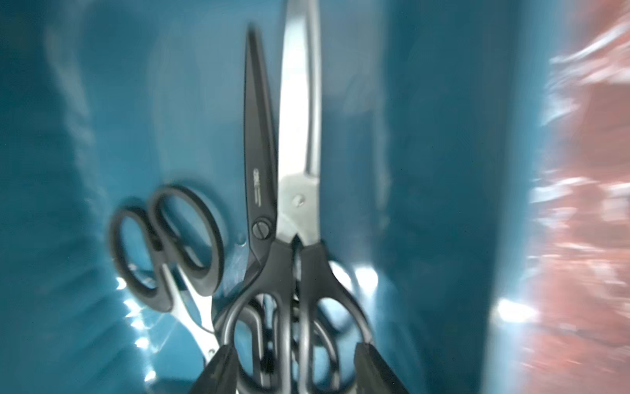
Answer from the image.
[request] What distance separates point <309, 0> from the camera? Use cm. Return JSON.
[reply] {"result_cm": 9.6}
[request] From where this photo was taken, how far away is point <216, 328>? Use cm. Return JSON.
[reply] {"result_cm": 11.9}
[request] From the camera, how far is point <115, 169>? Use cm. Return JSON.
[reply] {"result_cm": 11.5}
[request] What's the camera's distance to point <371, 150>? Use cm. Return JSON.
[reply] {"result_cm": 11.0}
